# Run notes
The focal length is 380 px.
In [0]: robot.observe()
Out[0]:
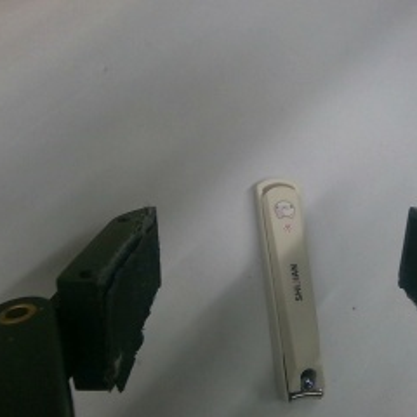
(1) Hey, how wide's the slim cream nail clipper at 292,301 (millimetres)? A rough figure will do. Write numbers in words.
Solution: Sixteen millimetres
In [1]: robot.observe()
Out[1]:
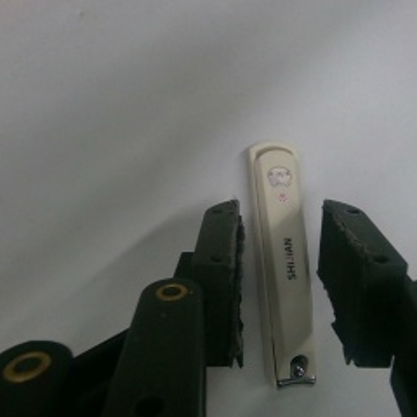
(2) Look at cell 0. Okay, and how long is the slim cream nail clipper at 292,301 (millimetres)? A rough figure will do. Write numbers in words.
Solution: Seventy-one millimetres
